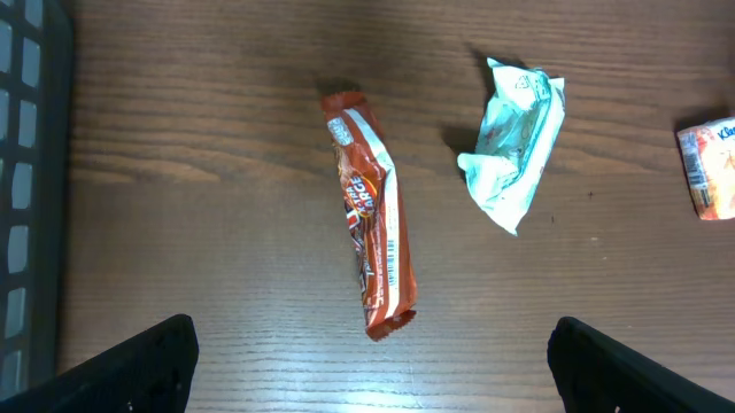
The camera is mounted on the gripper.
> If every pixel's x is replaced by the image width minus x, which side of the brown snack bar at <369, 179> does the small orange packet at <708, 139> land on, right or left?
left
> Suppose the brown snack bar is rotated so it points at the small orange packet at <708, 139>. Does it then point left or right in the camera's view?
right
